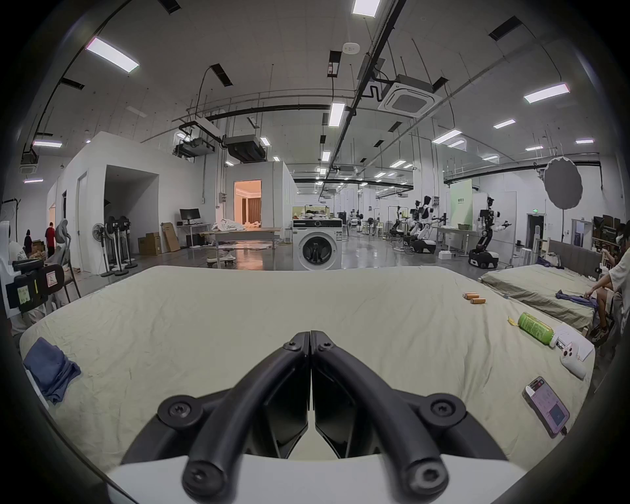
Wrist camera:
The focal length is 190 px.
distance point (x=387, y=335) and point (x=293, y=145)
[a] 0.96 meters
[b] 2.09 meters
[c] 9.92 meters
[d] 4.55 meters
c
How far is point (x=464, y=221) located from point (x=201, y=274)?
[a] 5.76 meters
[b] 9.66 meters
a
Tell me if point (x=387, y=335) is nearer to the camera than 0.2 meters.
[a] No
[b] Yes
a
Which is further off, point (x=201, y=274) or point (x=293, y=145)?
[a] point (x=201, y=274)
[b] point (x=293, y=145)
b
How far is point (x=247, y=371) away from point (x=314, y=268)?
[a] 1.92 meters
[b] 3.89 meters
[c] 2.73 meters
a
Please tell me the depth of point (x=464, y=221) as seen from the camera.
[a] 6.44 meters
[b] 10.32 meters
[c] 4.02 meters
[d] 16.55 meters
c
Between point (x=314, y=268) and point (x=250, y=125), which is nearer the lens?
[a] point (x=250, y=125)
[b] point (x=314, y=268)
b
